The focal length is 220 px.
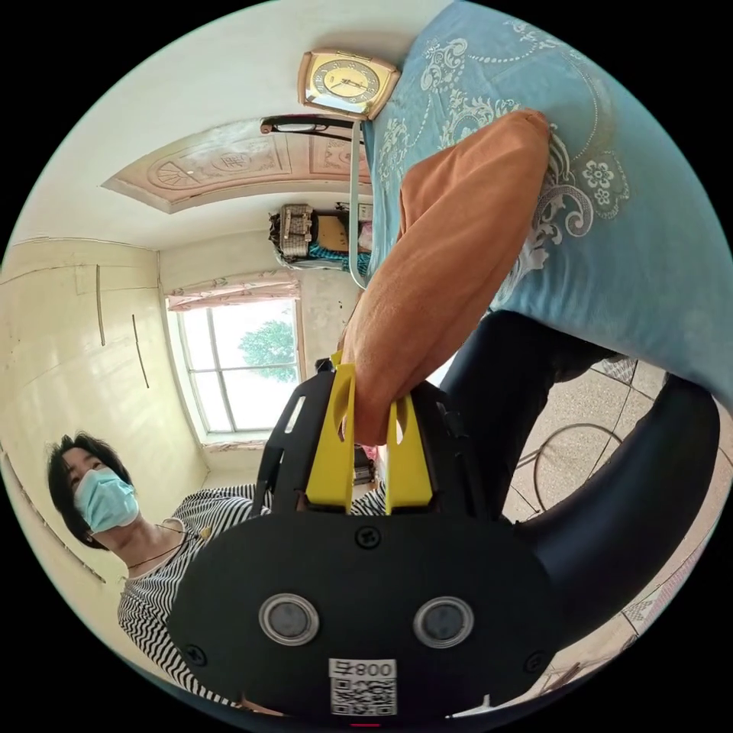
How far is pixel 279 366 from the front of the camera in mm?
3743

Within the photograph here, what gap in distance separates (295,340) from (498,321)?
3580 mm

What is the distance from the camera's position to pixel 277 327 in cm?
343.7

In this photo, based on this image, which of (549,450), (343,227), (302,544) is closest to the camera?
(302,544)

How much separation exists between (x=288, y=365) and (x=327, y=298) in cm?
139.5

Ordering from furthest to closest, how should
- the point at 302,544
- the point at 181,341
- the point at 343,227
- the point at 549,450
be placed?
the point at 181,341 → the point at 343,227 → the point at 549,450 → the point at 302,544

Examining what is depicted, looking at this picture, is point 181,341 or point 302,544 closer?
point 302,544

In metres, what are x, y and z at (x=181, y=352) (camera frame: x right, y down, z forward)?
(-3.619, -0.379, 3.170)

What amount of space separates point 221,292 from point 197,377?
6.086 feet

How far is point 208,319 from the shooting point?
3148 mm

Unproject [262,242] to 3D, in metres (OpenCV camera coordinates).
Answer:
(-1.674, -2.015, 2.742)

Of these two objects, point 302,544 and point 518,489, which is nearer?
point 302,544

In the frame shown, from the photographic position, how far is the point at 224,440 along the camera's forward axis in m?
3.837

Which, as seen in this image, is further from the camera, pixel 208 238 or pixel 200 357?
pixel 200 357

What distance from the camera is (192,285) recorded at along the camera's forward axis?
264.8cm

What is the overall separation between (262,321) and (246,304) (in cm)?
41.1

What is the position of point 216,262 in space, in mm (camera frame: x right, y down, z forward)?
(-2448, -1750, 2646)

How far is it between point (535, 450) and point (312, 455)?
1.205 meters

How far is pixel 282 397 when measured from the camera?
3.928 m

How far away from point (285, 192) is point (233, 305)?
200.8cm

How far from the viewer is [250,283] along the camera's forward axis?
289.5 cm

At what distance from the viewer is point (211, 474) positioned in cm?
370.8

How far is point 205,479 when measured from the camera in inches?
140.82
